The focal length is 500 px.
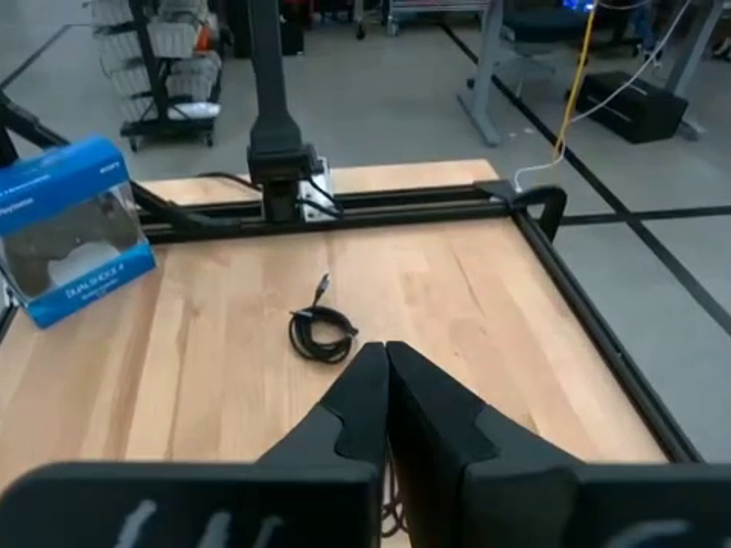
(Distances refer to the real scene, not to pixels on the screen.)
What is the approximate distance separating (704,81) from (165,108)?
3433 millimetres

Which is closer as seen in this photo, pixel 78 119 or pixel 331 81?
pixel 78 119

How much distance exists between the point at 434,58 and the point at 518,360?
3.492 m

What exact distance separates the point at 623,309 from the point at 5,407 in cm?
181.7

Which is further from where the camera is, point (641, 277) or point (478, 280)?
point (641, 277)

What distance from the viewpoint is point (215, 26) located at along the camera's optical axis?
128.25 inches

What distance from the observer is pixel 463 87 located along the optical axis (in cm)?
321.9

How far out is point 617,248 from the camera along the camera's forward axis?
80.23 inches

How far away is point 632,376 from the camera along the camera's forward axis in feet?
1.790

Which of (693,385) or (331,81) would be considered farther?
(331,81)

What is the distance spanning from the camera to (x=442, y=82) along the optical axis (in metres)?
3.257

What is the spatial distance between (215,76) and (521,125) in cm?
178.0

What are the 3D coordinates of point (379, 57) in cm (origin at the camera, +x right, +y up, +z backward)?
(10.0, 159.4, -361.4)

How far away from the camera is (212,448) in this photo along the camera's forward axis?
480 mm

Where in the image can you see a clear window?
[58, 229]

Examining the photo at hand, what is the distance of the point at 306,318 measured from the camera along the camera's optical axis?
23.37 inches

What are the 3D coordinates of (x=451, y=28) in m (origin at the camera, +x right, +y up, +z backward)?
(0.713, 2.062, -4.157)

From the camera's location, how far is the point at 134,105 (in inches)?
96.04
